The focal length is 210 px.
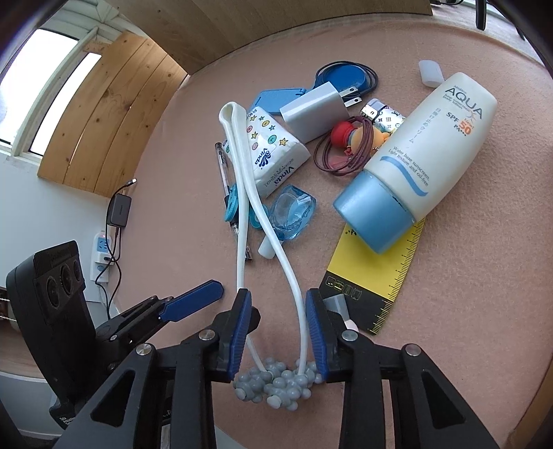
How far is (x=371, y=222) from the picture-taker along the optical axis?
0.10 meters

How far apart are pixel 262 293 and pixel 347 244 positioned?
0.07 m

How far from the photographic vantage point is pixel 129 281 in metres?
0.31

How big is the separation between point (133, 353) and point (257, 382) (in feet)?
0.27

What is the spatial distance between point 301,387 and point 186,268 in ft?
0.56

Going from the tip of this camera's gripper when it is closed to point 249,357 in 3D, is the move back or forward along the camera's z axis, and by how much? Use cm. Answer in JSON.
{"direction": "forward", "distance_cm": 2.7}

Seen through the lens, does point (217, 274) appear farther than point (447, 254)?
Yes

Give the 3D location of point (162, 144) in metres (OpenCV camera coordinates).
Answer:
(-0.223, -0.185, 0.340)

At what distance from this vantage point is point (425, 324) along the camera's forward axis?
0.10 m

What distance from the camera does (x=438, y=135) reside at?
0.08 metres

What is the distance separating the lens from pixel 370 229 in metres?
0.10

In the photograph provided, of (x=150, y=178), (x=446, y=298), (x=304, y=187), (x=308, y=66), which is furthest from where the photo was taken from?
(x=150, y=178)

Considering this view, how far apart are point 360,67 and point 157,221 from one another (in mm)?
320

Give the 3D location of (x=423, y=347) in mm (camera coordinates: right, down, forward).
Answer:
(88, 65, 94)

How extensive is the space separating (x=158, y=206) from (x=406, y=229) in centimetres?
31.7

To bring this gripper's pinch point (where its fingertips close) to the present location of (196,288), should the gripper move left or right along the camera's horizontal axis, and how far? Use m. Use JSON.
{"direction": "left", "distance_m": 0.068}

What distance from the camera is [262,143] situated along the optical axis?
0.15m

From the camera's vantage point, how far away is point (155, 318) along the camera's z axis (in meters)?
0.15

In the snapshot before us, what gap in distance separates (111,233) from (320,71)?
500mm

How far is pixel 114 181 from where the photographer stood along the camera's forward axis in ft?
1.22

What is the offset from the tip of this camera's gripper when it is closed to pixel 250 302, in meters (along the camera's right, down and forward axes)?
(-0.016, -0.003, -0.018)

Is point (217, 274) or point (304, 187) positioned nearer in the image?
point (304, 187)

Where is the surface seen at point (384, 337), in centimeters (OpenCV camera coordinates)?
(6.6, 6.0, 11.0)

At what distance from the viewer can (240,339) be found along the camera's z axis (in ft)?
0.26

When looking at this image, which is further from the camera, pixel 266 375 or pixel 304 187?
pixel 304 187

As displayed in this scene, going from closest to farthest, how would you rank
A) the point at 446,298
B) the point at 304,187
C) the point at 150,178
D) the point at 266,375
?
1. the point at 446,298
2. the point at 266,375
3. the point at 304,187
4. the point at 150,178

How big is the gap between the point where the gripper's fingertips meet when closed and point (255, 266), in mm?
47
